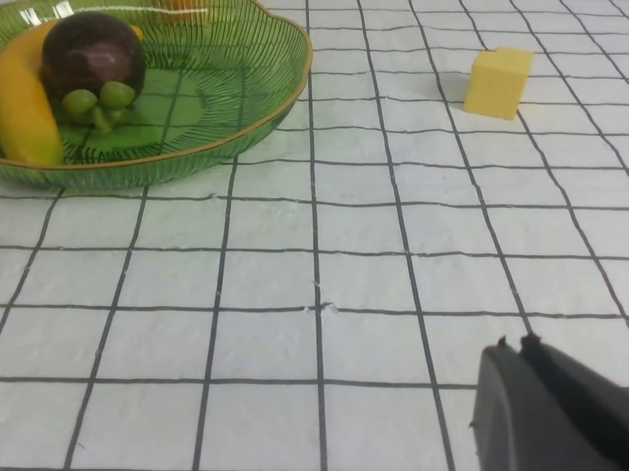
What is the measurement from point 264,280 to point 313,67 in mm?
223

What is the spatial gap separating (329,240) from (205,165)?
8.8 cm

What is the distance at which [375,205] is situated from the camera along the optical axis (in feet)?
1.102

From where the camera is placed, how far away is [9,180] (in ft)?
1.125

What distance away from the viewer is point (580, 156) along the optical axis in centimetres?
37.6

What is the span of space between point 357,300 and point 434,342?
0.133 ft

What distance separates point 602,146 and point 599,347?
0.164 metres

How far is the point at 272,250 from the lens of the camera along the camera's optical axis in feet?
1.009

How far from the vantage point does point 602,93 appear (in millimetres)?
433

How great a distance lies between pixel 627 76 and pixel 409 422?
345mm

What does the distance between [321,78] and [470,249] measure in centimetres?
19.5

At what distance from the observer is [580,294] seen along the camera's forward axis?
29.2 cm

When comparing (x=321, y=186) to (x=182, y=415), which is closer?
(x=182, y=415)

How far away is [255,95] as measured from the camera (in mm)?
418

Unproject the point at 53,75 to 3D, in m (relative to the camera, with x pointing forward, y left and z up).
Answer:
(0.356, 0.158, 0.097)

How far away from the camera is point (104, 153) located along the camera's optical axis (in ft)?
1.200

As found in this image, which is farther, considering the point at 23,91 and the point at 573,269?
the point at 23,91

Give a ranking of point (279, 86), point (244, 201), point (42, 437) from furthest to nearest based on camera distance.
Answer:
point (279, 86), point (244, 201), point (42, 437)

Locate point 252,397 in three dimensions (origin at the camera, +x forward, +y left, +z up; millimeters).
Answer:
(244, 26, -67)

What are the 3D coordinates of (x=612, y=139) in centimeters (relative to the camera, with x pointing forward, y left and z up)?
(39.0, -18.9, 6.1)

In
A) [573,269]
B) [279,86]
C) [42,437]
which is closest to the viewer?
[42,437]

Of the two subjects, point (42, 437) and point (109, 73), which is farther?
point (109, 73)

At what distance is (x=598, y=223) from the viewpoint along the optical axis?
1.082 ft
